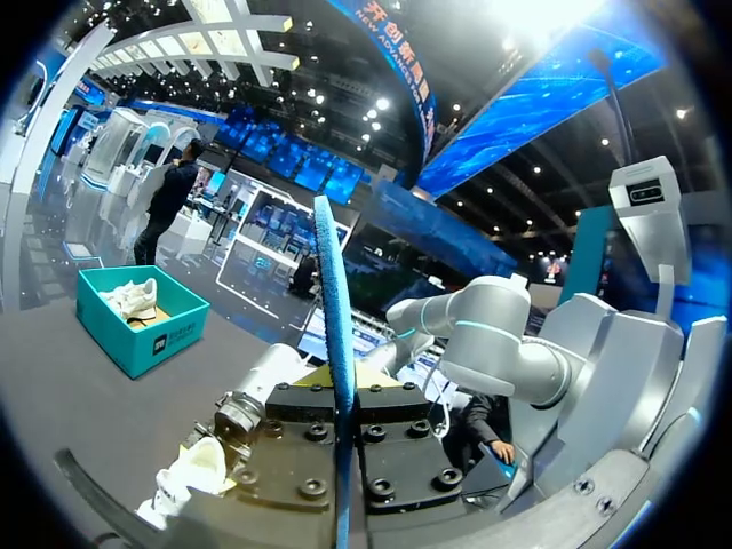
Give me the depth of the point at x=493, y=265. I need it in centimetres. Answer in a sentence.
The distance between the lens and the point at x=493, y=265 is 259.3 cm.

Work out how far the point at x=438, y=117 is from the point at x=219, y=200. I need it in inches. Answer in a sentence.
In the real scene, the point at x=438, y=117 and the point at x=219, y=200 are separated by 232.6 in, point to point.

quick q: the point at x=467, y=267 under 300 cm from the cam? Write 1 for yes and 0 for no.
1

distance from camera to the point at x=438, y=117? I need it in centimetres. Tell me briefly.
The point at x=438, y=117 sits 419.7 cm from the camera.

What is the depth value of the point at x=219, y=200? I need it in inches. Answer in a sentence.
The z-distance from the camera to the point at x=219, y=200 is 224.0 in.

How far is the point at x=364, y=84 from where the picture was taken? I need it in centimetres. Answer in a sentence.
The point at x=364, y=84 appears at a camera distance of 380.5 cm.

